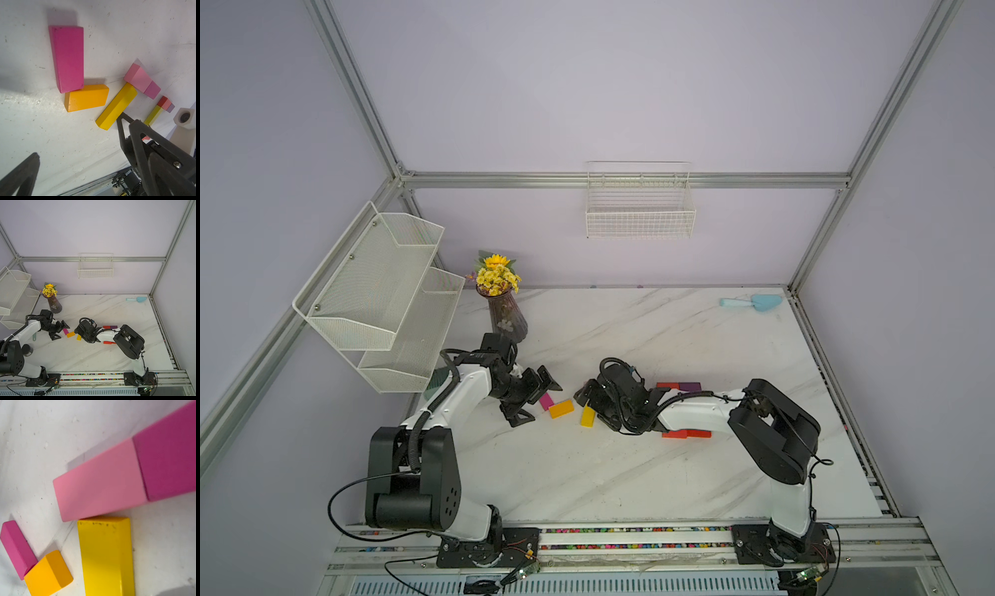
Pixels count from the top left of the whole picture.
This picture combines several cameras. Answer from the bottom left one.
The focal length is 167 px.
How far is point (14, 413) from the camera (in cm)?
15.7
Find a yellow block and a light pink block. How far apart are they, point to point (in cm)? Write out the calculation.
Yellow block: at (107, 584), depth ~ 9.9 cm
Light pink block: at (100, 485), depth ~ 8.8 cm
Difference across the image ~ 5.3 cm
Depth difference = 9.9 - 8.8 = 1.1 cm
Distance = sqrt(difference across the image**2 + depth difference**2) = sqrt(5.3**2 + 1.1**2) = 5.4 cm
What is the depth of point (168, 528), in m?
0.083
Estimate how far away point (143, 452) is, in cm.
7.0
